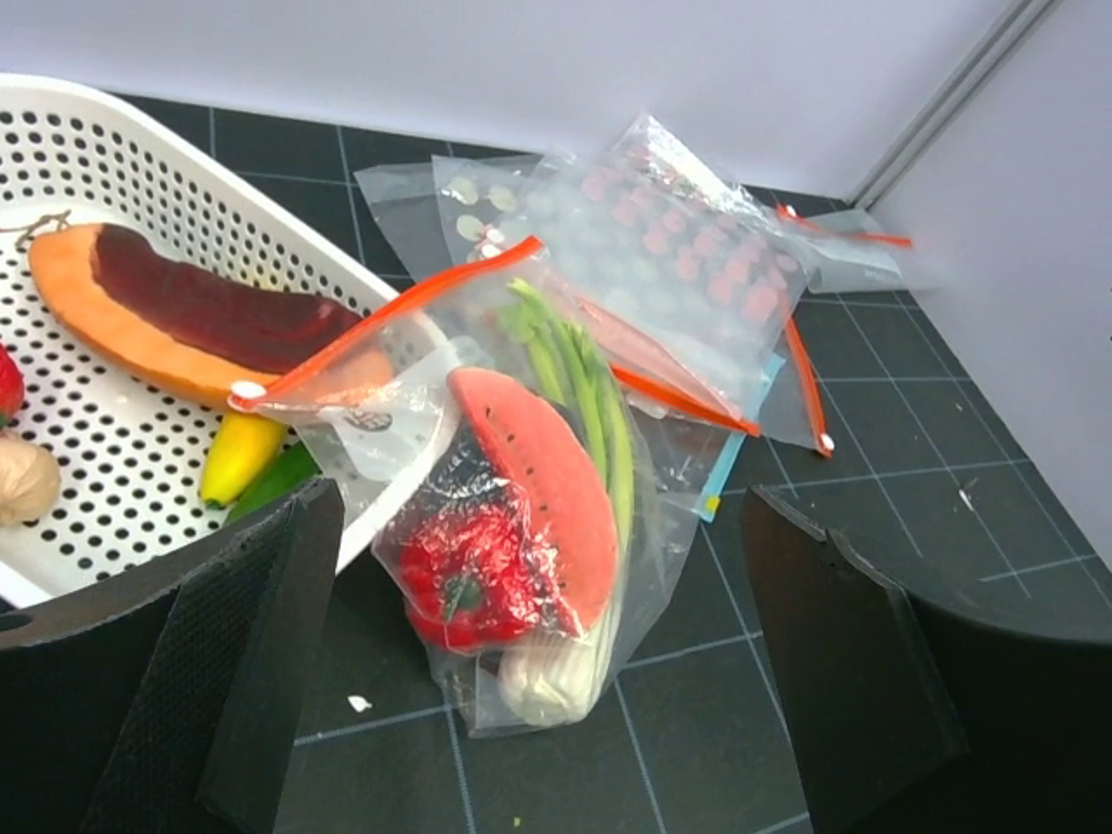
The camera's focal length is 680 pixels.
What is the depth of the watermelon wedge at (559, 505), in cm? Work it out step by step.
True size ≈ 13.5 cm
Edge pixels: (497, 372), (606, 605)
Apparent size = √((606 - 497)² + (605 - 372)²) = 257 px
Distance from the camera = focal length × true size / apparent size = 680 × 13.5 / 257 = 35.7 cm
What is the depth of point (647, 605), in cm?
43.5
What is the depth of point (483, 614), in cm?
33.6
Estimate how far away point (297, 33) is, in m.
0.566
